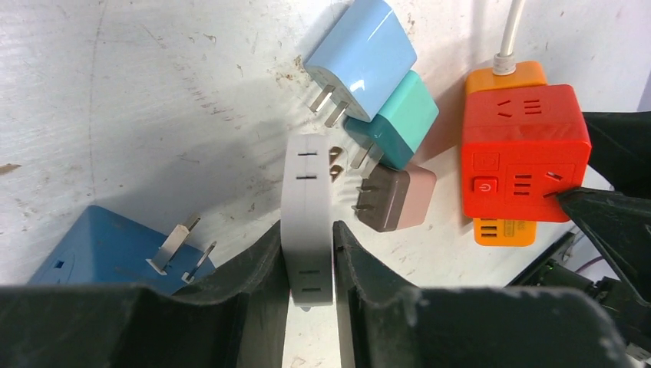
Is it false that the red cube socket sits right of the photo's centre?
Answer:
No.
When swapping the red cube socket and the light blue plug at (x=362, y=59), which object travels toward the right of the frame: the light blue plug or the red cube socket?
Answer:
The light blue plug.
